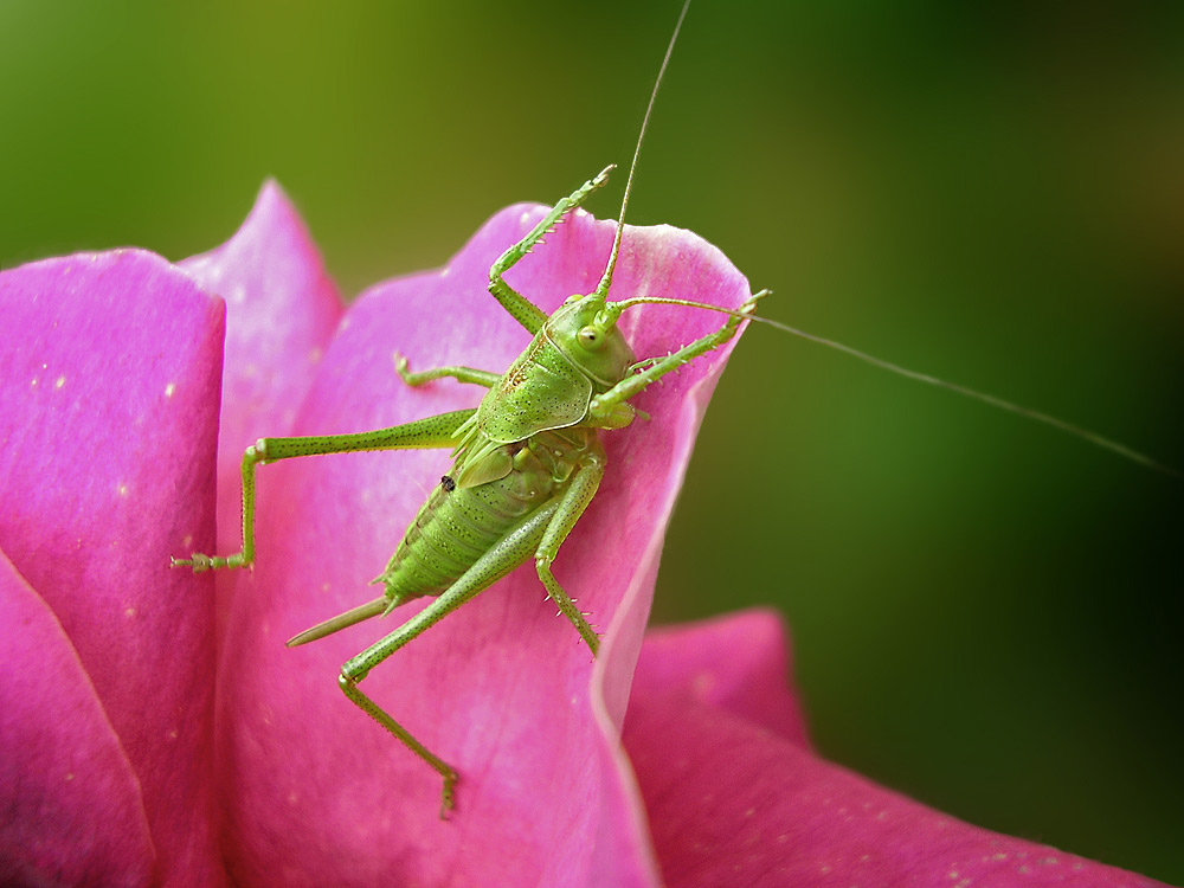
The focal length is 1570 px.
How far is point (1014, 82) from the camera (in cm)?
10.8
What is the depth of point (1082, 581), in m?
0.105
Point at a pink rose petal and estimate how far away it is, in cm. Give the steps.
Position in the image: (263, 334)
Opposite edges: (235, 551), (281, 188)
Size in the image = sqrt((281 - 235)^2 + (551 - 188)^2) = 366 px
Actual size ≈ 2.4 cm
Distance = focal length * actual size / size in the image = 1570 * 2.4 / 366 = 10.3 cm
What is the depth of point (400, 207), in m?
0.132
